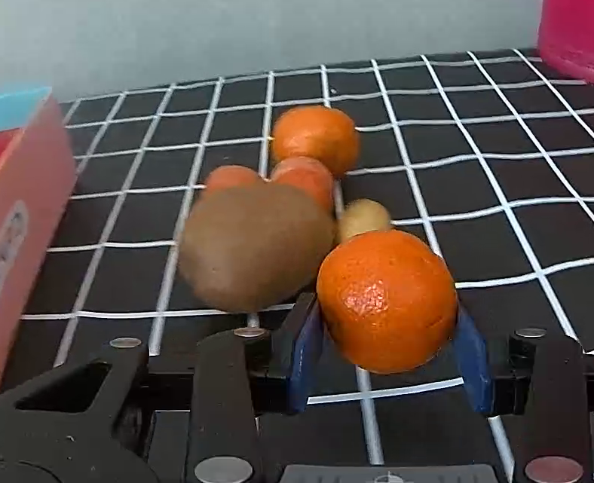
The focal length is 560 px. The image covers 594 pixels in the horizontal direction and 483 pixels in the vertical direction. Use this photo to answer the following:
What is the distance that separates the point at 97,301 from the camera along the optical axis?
0.238m

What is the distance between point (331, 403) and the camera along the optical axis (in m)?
0.186

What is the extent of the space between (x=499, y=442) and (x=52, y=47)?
458 millimetres

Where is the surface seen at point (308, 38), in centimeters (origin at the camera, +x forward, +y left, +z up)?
(44.4, -0.7, 16.7)

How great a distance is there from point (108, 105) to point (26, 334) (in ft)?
0.767

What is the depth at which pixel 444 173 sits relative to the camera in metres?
0.286

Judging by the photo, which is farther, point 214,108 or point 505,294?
point 214,108

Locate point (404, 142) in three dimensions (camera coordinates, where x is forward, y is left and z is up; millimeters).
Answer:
(316, -61, 57)

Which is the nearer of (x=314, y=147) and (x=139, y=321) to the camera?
(x=139, y=321)

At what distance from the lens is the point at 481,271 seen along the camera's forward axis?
226 millimetres

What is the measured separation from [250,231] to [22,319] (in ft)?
0.392

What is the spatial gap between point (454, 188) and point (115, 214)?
0.178 meters

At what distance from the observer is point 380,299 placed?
13.2 cm

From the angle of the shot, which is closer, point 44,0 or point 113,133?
point 113,133

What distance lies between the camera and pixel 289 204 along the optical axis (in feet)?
0.685

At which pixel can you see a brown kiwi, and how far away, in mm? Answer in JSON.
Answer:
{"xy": [256, 245], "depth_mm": 198}

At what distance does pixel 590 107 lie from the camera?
32.8 centimetres

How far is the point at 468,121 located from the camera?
1.078 ft

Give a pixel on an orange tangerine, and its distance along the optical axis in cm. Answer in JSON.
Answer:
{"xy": [387, 299], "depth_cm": 13.1}

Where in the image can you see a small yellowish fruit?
(365, 218)
